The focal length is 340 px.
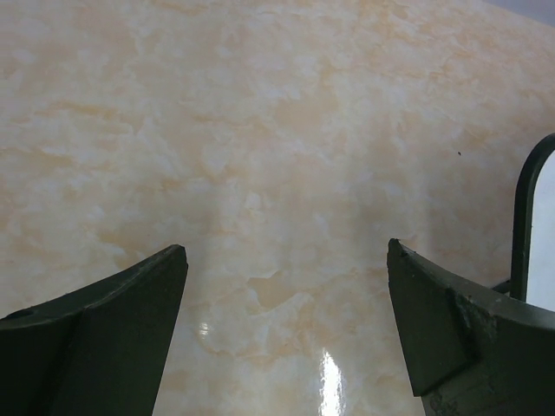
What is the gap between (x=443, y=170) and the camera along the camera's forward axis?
1.231ft

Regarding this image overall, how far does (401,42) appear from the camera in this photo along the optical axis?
0.42 metres

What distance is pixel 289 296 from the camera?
28.4 centimetres

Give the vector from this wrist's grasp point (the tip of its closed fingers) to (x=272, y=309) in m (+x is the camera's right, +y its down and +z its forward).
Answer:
(-0.008, 0.064, 0.128)

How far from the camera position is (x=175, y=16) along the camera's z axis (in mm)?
345

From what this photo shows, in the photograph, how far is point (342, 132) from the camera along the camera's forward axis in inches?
13.95

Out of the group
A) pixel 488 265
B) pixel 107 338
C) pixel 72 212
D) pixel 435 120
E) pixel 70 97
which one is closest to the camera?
pixel 107 338

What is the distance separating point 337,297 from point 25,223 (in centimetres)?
25.3

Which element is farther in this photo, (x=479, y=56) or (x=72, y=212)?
(x=479, y=56)

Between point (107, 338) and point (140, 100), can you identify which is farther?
point (140, 100)

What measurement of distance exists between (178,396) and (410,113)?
1.194 feet

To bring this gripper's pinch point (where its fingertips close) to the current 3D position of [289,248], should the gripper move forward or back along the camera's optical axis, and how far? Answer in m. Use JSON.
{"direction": "forward", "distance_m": 0.149}

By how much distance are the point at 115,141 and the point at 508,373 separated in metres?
0.30

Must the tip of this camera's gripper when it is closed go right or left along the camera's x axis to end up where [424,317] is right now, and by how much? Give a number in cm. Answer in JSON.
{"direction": "right", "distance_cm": 4.3}

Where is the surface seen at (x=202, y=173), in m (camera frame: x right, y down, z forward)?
(-0.070, -0.031, 0.298)

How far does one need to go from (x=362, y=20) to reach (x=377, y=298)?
0.34 m

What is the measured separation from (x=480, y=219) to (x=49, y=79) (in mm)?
442

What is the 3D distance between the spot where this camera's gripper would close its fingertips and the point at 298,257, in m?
0.15

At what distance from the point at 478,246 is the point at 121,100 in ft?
1.25

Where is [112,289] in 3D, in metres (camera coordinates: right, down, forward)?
(-0.047, 0.023, 0.093)

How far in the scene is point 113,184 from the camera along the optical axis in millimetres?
275

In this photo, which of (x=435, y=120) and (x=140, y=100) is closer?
(x=140, y=100)

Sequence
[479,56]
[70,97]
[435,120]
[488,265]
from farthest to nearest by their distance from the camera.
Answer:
[479,56] → [435,120] → [488,265] → [70,97]

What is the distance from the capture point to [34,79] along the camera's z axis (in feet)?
0.93

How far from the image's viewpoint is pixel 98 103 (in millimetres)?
293

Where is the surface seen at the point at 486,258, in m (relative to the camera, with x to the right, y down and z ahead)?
(0.214, 0.053, 0.352)

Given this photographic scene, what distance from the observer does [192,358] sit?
0.25 meters
